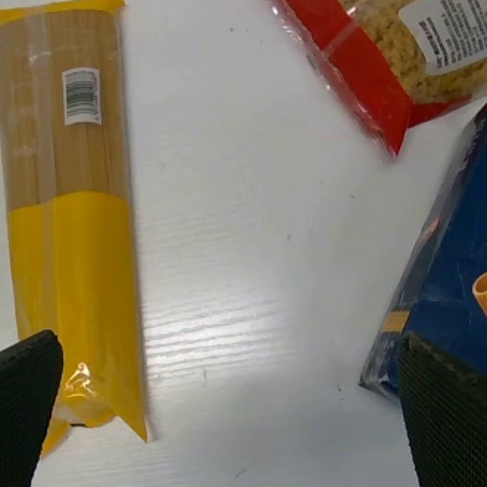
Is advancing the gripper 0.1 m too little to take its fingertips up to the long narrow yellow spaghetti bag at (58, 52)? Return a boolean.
true

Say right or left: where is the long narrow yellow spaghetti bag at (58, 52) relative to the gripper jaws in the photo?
left

